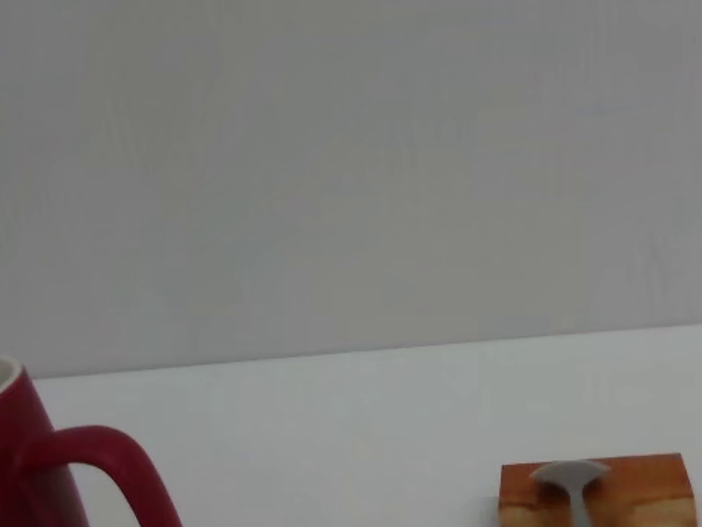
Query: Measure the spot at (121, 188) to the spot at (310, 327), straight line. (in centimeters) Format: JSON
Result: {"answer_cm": 12.9}
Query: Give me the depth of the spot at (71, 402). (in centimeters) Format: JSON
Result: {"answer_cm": 51.6}
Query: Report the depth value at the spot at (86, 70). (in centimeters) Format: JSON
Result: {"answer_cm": 48.9}
